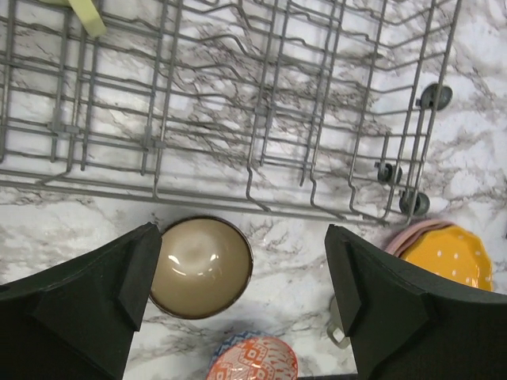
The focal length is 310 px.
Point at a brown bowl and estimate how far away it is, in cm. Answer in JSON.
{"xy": [203, 272], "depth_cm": 37.1}
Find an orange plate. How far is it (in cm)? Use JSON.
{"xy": [451, 252], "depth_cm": 46.0}
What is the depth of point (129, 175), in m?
0.33
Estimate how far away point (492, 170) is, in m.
0.52
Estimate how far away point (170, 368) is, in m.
0.39
